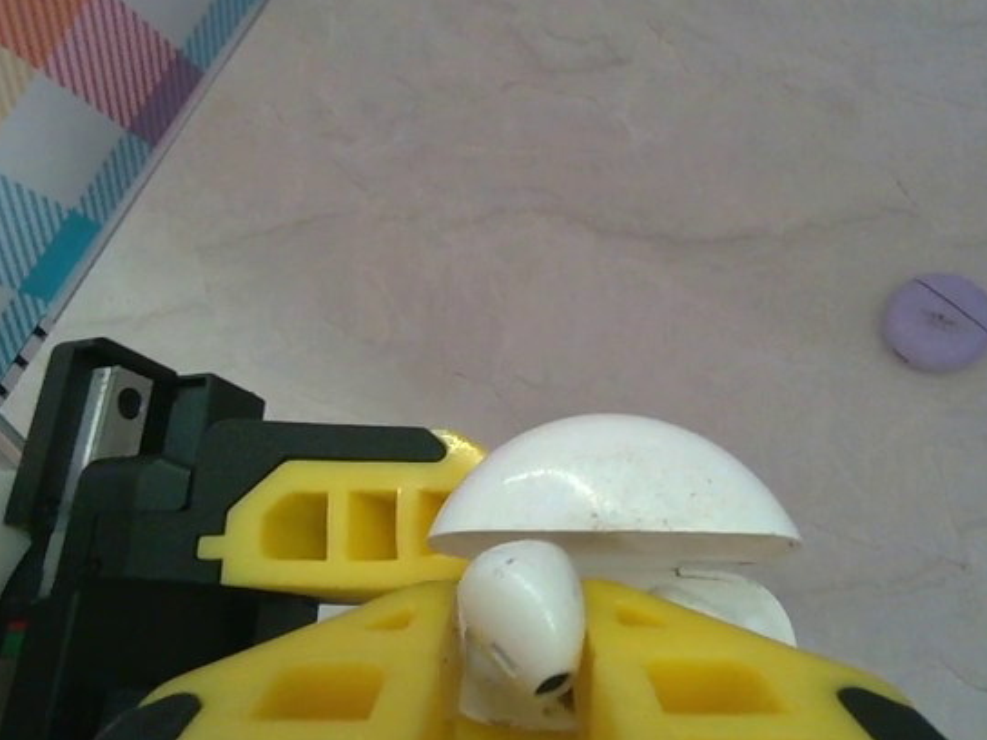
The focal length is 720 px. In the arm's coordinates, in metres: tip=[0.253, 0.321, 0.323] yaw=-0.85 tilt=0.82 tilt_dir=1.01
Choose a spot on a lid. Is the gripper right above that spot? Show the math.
Lid: at (615, 488)
Where the gripper would land: (512, 619)
Offset right in the picture ~ 0.016 m
Offset up in the picture ~ 0.015 m
Picture right, in the arm's axes = (cos(yaw), sin(yaw)) = (cos(-0.85), sin(-0.85)) = (0.660, -0.751)
Picture up, in the arm's axes = (-sin(yaw), cos(yaw)) = (0.751, 0.660)
Move = offset right * picture right + offset up * picture up = 0.016 * (0.660, -0.751) + 0.015 * (0.751, 0.660) = (0.022, -0.002) m
Goal = tip + move = (0.253, 0.321) + (0.022, -0.002) = (0.275, 0.319) m
Distance to move = sqrt(0.022**2 + (-0.002)**2) = 0.022 m
Lined up (within 0.02 m)? 0.022 >= 0.02, so no
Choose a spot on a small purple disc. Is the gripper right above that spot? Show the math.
Small purple disc: at (938, 329)
Where the gripper would land: (512, 619)
Offset right in the picture ~ 0.134 m
Offset up in the picture ~ 0.123 m
Picture right, in the arm's axes = (cos(yaw), sin(yaw)) = (cos(-0.85), sin(-0.85)) = (0.660, -0.751)
Picture up, in the arm's axes = (-sin(yaw), cos(yaw)) = (0.751, 0.660)
Move = offset right * picture right + offset up * picture up = 0.134 * (0.660, -0.751) + 0.123 * (0.751, 0.660) = (0.181, -0.019) m
Goal = tip + move = (0.253, 0.321) + (0.181, -0.019) = (0.434, 0.302) m
Distance to move = sqrt(0.181**2 + (-0.019)**2) = 0.182 m
Lined up (within 0.02 m)? 0.182 >= 0.02, so no
